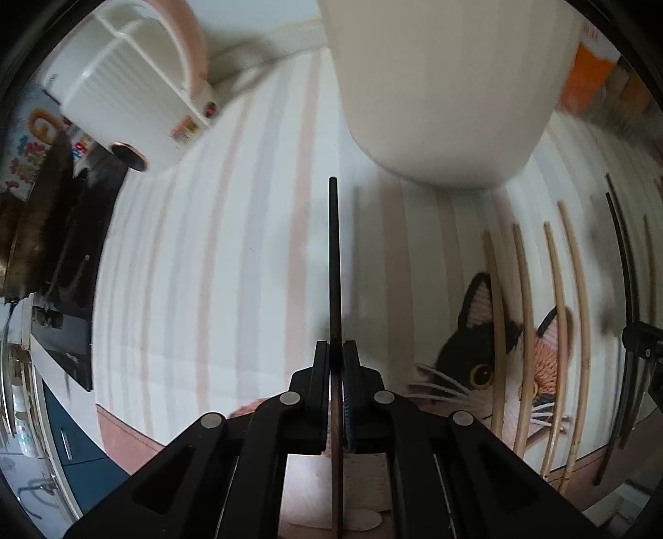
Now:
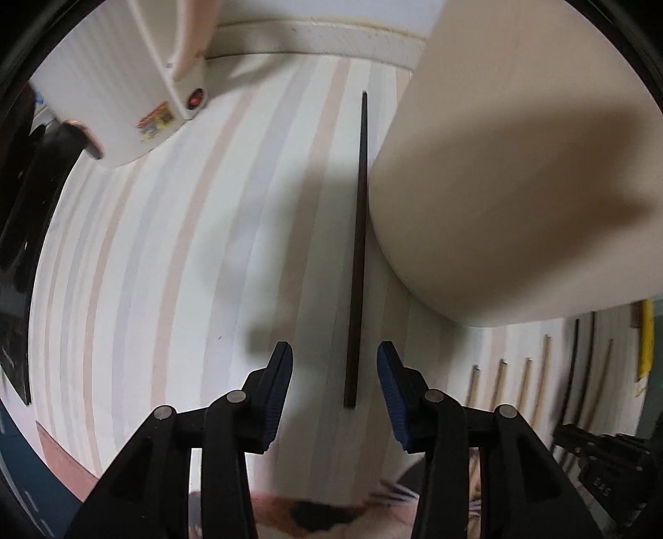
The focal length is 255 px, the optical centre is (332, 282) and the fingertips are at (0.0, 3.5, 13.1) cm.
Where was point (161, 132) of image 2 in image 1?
[190, 138]
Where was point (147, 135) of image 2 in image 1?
[180, 142]
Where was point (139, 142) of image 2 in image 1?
[175, 148]
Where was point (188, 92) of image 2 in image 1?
[203, 105]
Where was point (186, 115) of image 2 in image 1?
[206, 122]
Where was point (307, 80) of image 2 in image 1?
[291, 74]
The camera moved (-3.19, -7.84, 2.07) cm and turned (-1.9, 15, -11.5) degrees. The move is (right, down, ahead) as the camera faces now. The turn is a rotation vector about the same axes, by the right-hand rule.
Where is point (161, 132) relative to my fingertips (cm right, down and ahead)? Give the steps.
Match in image 1: (190, 138)
Lens distortion: too large to triangulate
Depth ≈ 15.2 cm
Right of the camera ≈ -14.6 cm
Down from the camera ≈ -12.8 cm
Offset = (right, down, depth) - fingertips = (-14.6, -12.8, 15.2) - (0.0, 3.5, 13.1) = (-14.6, -16.3, 2.1) cm
Between the fingers? no
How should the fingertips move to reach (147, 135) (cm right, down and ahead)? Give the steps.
Match in image 1: (180, 142)
Lens distortion: too large to triangulate
Depth ≈ 14.3 cm
Right of the camera ≈ -15.5 cm
Down from the camera ≈ -12.3 cm
Offset = (right, down, depth) - fingertips = (-15.5, -12.3, 14.3) - (0.0, 3.5, 13.1) = (-15.5, -15.8, 1.2) cm
Between the fingers? no
